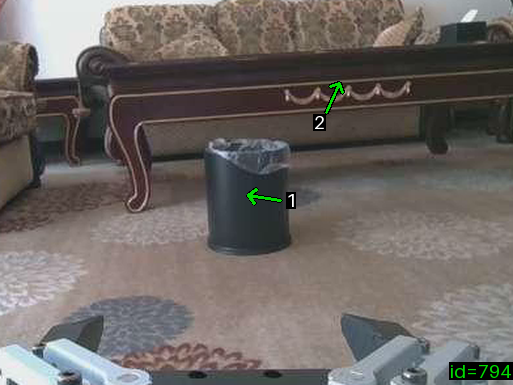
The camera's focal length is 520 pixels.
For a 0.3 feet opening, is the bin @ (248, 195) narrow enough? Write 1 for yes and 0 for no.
0

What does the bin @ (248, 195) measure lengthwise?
1 foot.

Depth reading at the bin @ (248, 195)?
4 feet.

